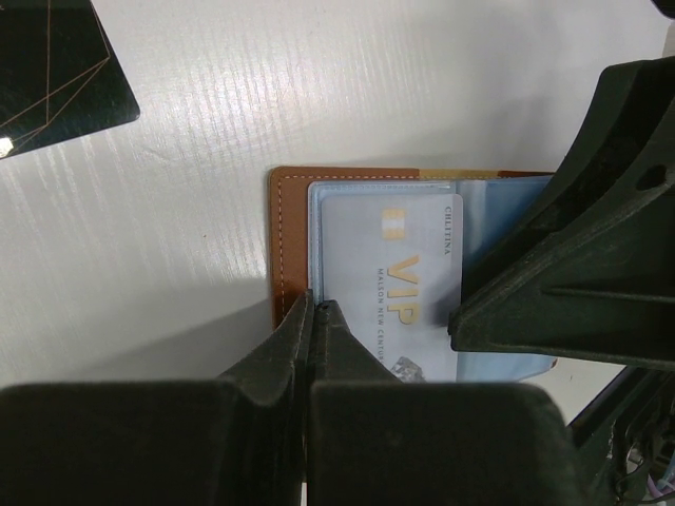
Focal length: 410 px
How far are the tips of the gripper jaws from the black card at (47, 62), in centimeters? 10.6 cm.
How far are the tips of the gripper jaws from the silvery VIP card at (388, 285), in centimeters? 2.7 cm.
